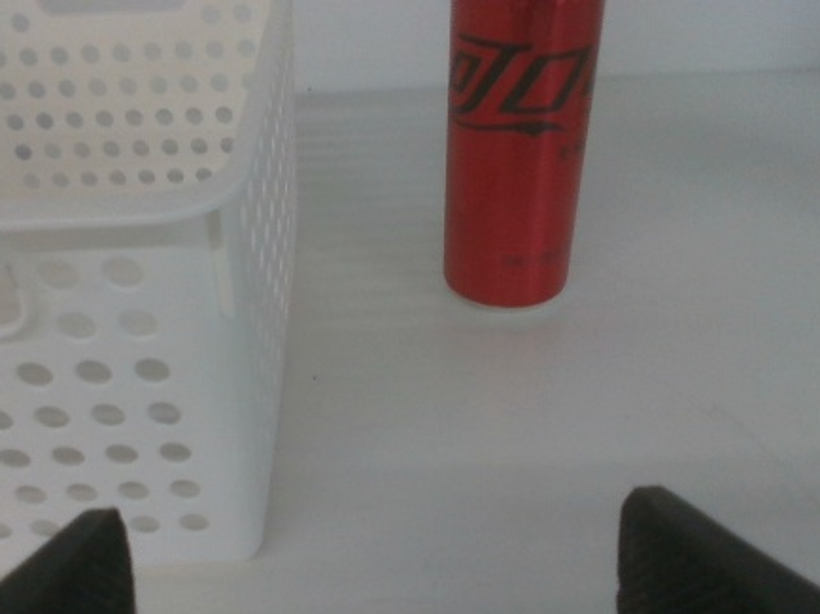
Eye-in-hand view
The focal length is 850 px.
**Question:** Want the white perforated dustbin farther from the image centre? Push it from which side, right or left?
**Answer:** right

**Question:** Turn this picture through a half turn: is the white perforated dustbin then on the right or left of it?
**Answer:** right

